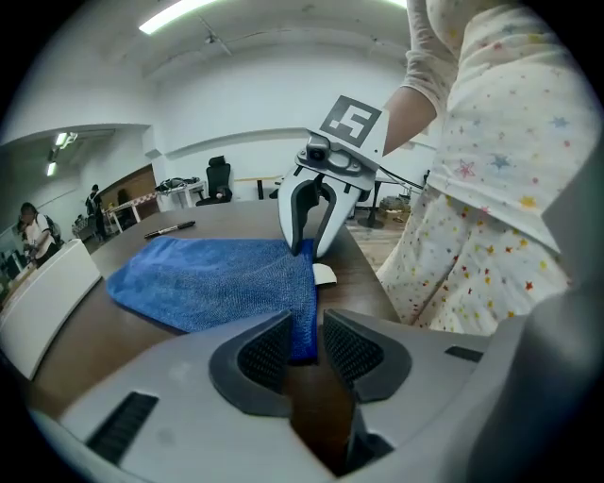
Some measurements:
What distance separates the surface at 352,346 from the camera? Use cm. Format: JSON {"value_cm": 6}
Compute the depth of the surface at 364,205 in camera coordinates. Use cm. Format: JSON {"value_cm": 255}
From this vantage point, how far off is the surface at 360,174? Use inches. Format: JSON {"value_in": 6}
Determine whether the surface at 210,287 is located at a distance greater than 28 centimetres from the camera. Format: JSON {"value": false}
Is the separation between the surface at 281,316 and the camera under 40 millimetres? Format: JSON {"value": false}
